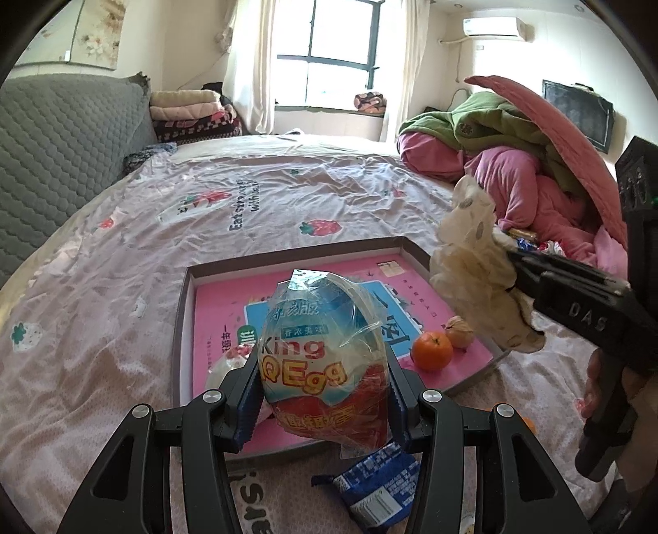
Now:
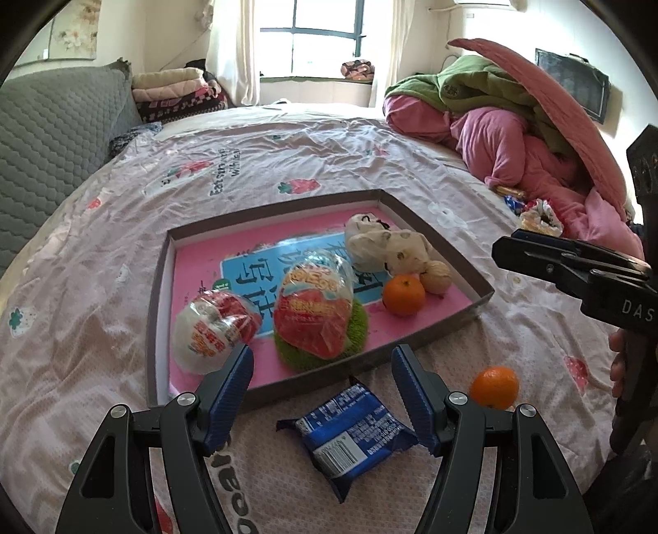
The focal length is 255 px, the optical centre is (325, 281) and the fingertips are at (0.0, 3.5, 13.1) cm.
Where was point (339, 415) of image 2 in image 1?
[376, 471]
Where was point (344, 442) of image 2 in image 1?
[381, 496]
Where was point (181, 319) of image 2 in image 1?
[206, 366]
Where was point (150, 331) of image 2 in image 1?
[174, 378]
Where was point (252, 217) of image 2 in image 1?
[276, 261]
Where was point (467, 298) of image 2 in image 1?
[489, 352]
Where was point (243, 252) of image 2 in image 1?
[268, 297]
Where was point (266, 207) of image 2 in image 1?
[290, 251]
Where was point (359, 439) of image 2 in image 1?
[394, 492]
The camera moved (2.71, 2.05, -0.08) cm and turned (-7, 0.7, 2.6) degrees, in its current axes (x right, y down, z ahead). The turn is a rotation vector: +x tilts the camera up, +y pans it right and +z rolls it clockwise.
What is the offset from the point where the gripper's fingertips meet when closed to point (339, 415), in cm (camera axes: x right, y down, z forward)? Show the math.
In image 1: (376, 471)
Lens distortion: too large to triangulate
Estimated depth ≈ 13.9 cm
Right of the camera ≈ 0.9 cm
Down from the camera ≈ 8.1 cm
Offset = (right, down, depth) - fingertips = (0.9, 8.1, 13.9) - (0.0, 3.5, 13.1) = (0.9, 4.6, 0.8) cm
Between the fingers? no
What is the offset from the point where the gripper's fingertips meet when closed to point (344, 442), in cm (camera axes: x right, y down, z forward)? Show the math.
In image 1: (381, 496)
Lens distortion: too large to triangulate
Estimated depth ≈ 12.8 cm
Right of the camera ≈ 1.1 cm
Down from the camera ≈ 9.5 cm
Offset = (right, down, depth) - fingertips = (1.1, 9.5, 12.8) - (0.0, 3.5, 13.1) = (1.1, 6.0, -0.3) cm
Between the fingers? no
